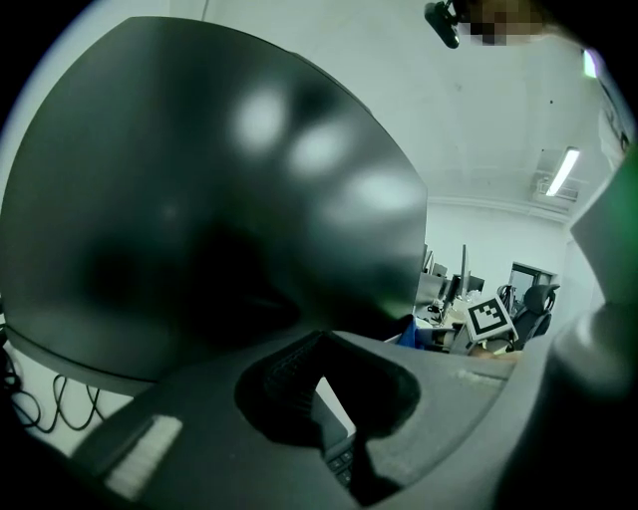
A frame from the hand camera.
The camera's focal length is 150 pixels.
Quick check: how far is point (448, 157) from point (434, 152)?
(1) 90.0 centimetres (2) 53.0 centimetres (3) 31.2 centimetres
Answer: (3) 31.2 centimetres
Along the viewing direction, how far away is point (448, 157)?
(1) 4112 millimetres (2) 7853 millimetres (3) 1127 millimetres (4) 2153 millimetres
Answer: (4) 2153 millimetres
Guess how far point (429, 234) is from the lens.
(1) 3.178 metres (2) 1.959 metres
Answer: (1) 3.178 metres
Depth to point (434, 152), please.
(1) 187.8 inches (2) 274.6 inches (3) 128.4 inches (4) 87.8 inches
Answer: (4) 87.8 inches
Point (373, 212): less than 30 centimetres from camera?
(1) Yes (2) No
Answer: (1) Yes
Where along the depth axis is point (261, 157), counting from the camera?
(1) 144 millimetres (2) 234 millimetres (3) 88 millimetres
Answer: (3) 88 millimetres
